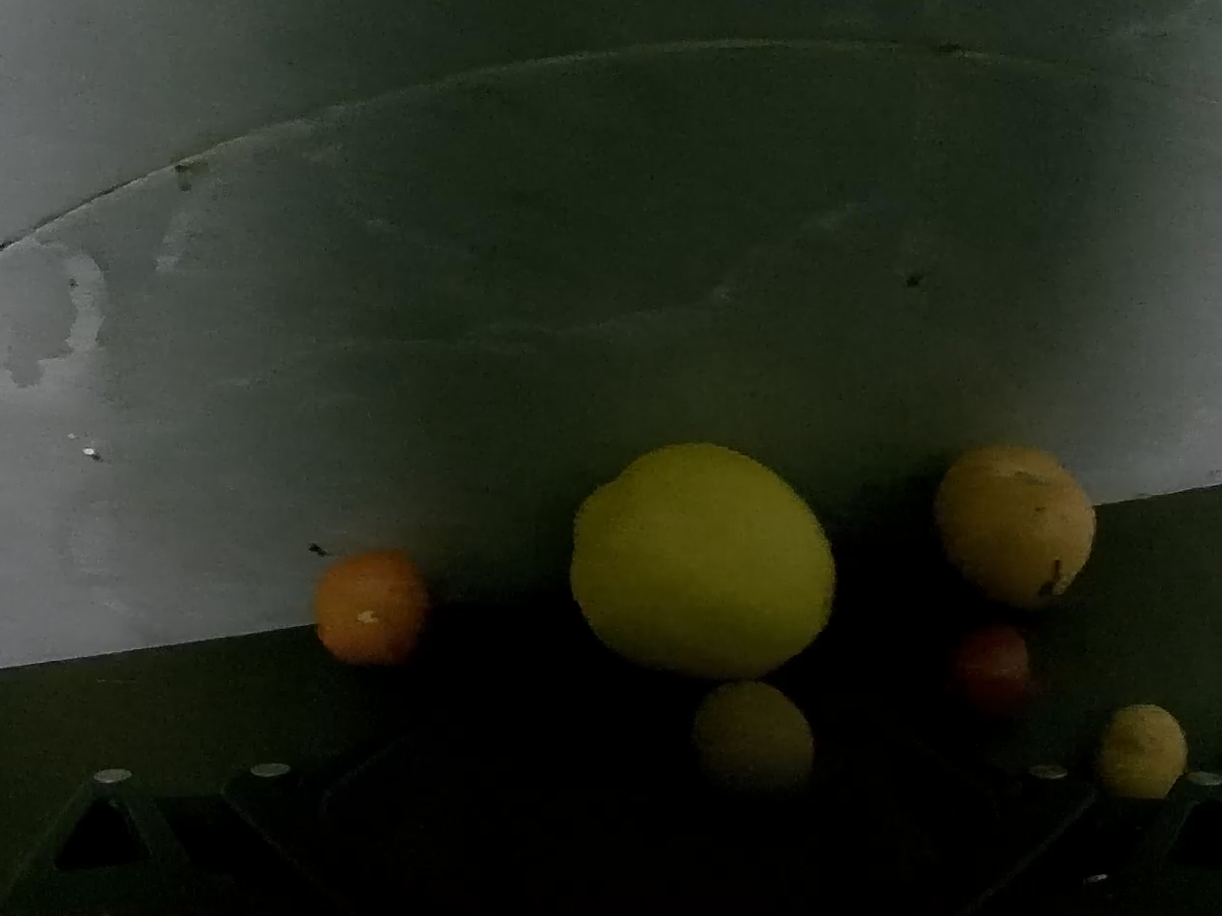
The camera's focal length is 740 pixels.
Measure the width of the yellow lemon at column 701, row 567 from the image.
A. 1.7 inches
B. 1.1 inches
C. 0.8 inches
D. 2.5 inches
D.
